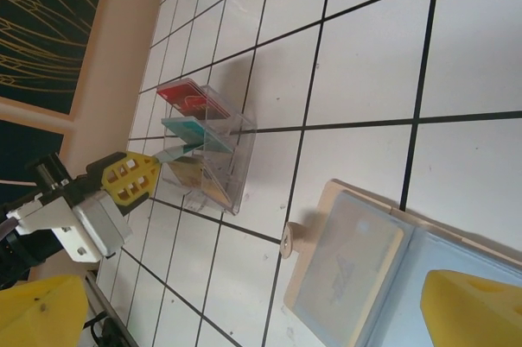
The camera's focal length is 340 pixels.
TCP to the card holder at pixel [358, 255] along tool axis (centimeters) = 10.1
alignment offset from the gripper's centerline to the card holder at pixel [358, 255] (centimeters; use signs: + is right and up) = (7.0, -7.7)
